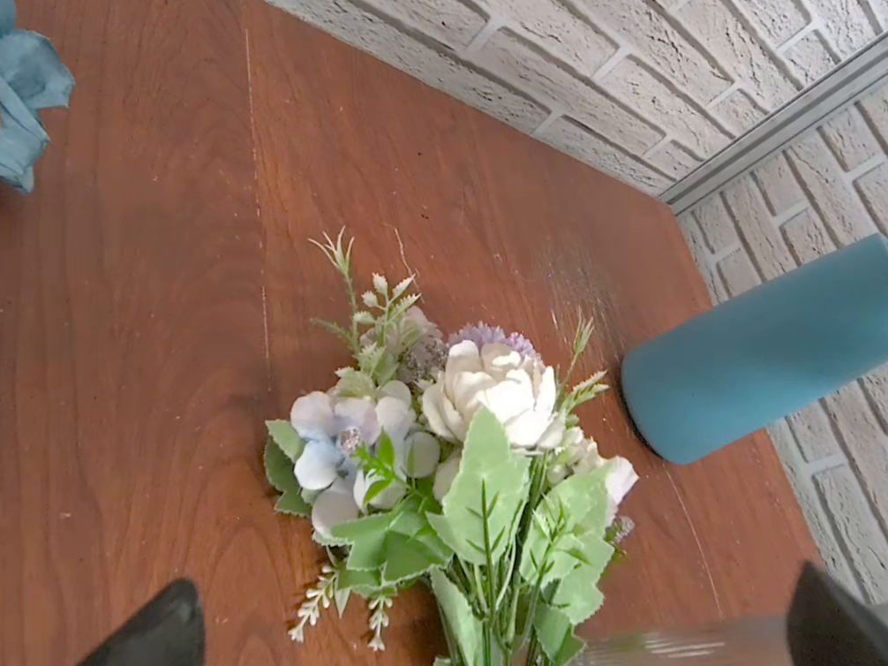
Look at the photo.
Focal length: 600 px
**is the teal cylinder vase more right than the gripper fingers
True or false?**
true

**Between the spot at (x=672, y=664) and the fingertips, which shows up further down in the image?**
the spot at (x=672, y=664)

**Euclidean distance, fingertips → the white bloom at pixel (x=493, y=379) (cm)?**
13.9 cm

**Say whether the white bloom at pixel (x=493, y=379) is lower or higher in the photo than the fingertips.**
higher

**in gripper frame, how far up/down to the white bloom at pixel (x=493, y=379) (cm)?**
5.5 cm down

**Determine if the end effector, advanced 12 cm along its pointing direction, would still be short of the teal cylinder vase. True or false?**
true

